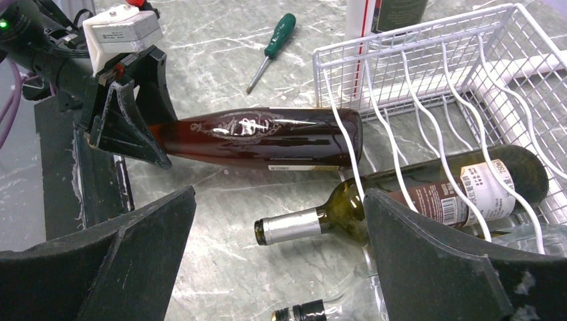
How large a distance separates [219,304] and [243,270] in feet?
0.147

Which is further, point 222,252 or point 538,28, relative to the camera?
point 222,252

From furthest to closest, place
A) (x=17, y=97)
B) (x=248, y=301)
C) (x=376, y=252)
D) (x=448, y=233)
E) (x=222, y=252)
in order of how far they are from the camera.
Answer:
(x=17, y=97), (x=222, y=252), (x=248, y=301), (x=376, y=252), (x=448, y=233)

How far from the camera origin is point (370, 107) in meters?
0.385

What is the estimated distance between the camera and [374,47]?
0.329 metres

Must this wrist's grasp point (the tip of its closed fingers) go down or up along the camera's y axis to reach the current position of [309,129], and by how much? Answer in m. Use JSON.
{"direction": "up", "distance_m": 0.051}

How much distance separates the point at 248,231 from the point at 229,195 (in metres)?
0.056

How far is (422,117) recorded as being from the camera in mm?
398

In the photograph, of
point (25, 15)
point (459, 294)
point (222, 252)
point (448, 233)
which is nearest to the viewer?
point (459, 294)

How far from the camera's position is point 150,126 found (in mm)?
361

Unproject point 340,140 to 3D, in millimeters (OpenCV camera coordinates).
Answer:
(56, -20, 312)

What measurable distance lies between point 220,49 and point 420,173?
387mm

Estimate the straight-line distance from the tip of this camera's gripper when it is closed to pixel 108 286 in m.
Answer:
0.084

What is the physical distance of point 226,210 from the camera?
377mm

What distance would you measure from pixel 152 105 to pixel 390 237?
0.331 metres

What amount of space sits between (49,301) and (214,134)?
0.272 meters

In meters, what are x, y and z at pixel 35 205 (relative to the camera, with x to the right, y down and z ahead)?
(-0.361, 0.066, 0.410)

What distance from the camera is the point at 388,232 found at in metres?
0.110

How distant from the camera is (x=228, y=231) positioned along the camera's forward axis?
1.197ft

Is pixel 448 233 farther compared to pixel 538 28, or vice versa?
pixel 538 28

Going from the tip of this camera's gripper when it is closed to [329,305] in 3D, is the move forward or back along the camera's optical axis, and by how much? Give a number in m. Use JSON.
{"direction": "forward", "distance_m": 0.121}

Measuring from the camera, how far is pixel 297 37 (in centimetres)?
49.4

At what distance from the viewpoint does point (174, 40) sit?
0.528 metres

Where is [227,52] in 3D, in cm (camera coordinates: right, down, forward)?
(-10.5, -18.4, 49.8)

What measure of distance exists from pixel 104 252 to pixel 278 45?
44.8 centimetres

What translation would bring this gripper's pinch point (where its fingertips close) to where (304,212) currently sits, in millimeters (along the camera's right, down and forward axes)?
(23, 38, 161)
